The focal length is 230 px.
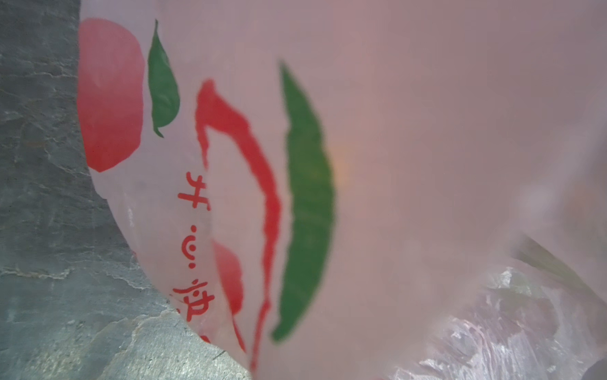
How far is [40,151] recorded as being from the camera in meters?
0.13

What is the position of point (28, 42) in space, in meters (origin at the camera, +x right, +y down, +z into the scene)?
(-0.164, -0.082, 0.132)

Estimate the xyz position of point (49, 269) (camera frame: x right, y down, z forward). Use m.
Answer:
(-0.146, 0.042, 0.129)

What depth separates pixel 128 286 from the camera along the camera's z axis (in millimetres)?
146

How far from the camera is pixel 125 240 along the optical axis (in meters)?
0.15

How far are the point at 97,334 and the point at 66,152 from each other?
105 millimetres

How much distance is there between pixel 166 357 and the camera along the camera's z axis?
0.502ft

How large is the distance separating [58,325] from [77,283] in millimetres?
22

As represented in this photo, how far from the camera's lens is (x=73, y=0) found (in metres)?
0.14

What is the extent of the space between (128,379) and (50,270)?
0.08 meters

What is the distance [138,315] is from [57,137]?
0.375 feet

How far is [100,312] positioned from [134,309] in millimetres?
17

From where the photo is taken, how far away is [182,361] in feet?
0.52

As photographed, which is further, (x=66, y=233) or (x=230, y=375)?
(x=230, y=375)

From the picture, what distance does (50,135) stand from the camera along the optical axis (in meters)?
0.13

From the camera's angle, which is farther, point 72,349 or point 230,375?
point 230,375

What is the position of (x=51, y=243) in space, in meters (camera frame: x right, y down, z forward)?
(-0.146, 0.029, 0.130)

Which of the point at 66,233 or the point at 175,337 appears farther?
the point at 175,337

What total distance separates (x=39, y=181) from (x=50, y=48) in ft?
0.25

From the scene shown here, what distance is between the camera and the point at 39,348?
0.12 meters

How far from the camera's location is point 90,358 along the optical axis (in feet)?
0.44
